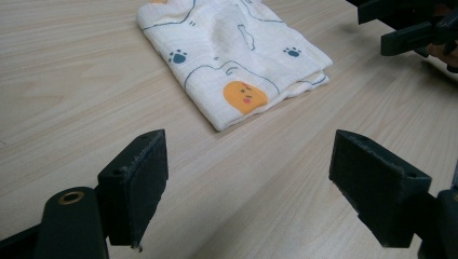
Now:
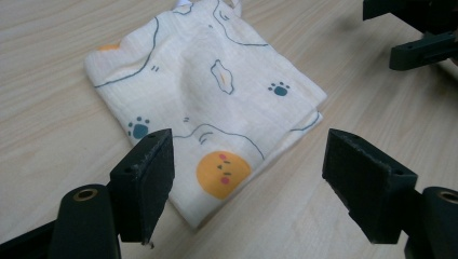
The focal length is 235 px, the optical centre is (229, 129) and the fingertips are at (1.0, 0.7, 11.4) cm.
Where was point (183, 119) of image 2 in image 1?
[213, 57]
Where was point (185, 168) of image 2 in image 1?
[215, 87]
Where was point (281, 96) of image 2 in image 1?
[294, 57]
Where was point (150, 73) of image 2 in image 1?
[188, 26]
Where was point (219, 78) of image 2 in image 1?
[244, 35]
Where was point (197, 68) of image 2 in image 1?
[227, 24]
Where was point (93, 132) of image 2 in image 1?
[139, 59]
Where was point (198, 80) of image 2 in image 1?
[228, 32]
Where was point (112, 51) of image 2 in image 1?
[161, 4]
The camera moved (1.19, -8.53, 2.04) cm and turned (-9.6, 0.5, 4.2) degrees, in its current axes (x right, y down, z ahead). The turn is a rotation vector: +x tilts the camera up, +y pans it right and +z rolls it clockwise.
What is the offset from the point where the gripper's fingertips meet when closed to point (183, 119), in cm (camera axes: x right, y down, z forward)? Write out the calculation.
Same point in image 1: (213, 57)
Lens distortion: small
Corrected for the turn = (213, 57) rotated by (9.6, -0.5, -4.2) degrees = (203, 13)
Disparity in y = 13 - 119 = -106 px
Pixels from centre = 13 - 129 = -116 px
Depth = (focal length * move down - pixels from centre * move ahead) / disparity = (235 * (-8.53) - (-116) * 2.04) / (-106) = (-2004.55 - (-236.64)) / (-106) = -1767.91 / (-106) = 16.7 cm
Right of the camera = (x - centre x) * depth / focal length = (183 - 229) * 16.7 / 235 = -3.3 cm
Down from the camera = (y - centre y) * depth / focal length = (119 - 129) * 16.7 / 235 = -0.7 cm
Offset = (right, down, depth) - fingertips = (-3.3, -0.7, 16.7) - (1.0, 0.7, 11.4) = (-4.3, -1.4, 5.3) cm
Between the fingers? no
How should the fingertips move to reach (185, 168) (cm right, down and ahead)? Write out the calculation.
Same point in image 1: (215, 87)
Lens distortion: small
Corrected for the turn = (215, 87) rotated by (9.6, -0.5, -4.2) degrees = (208, 46)
Disparity in y = 46 - 168 = -122 px
Pixels from centre = 46 - 129 = -83 px
Depth = (focal length * move down - pixels from centre * move ahead) / disparity = (235 * (-8.53) - (-83) * 2.04) / (-122) = (-2004.55 - (-169.32)) / (-122) = -1835.23 / (-122) = 15.0 cm
Right of the camera = (x - centre x) * depth / focal length = (185 - 229) * 15.0 / 235 = -2.8 cm
Down from the camera = (y - centre y) * depth / focal length = (168 - 129) * 15.0 / 235 = 2.5 cm
Offset = (right, down, depth) - fingertips = (-2.8, 2.5, 15.0) - (1.0, 0.7, 11.4) = (-3.8, 1.8, 3.6) cm
Between the fingers? no
